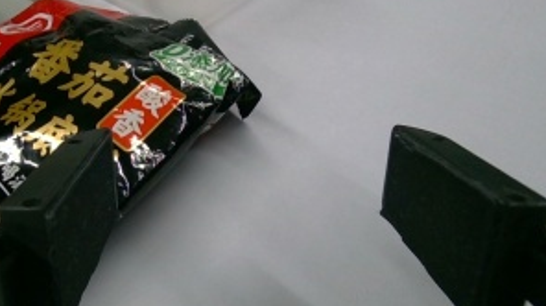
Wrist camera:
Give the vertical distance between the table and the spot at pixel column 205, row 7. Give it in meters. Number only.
0.015
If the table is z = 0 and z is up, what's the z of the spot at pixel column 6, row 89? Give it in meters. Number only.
0.034
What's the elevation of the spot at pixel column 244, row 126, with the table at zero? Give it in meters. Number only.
0.000
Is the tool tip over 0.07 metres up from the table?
No.
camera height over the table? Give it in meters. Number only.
0.138
